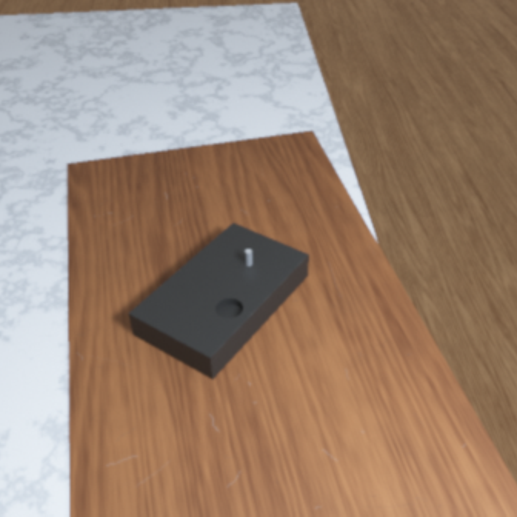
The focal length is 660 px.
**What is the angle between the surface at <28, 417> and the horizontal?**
0 deg.

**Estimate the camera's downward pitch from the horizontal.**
41 deg.

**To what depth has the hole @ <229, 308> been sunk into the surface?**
0.3 in.

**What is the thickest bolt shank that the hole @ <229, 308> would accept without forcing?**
0.9 in.

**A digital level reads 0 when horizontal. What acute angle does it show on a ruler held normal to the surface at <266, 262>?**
90 deg.

